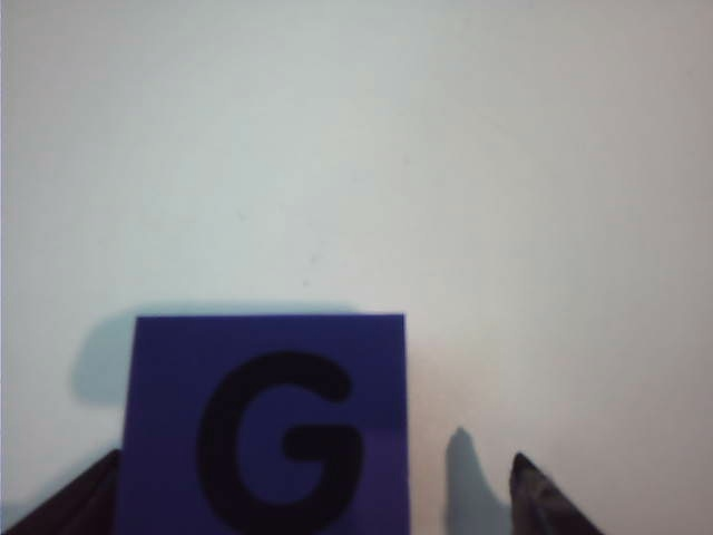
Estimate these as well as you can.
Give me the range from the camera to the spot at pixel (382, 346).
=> About 3.6 in from the camera.
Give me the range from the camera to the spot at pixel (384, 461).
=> About 3.4 in from the camera.
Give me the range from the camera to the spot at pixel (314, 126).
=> About 6.2 in from the camera.
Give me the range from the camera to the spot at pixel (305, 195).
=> About 6.0 in from the camera.
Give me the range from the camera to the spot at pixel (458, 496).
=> About 5.2 in from the camera.
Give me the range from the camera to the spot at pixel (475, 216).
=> About 5.9 in from the camera.
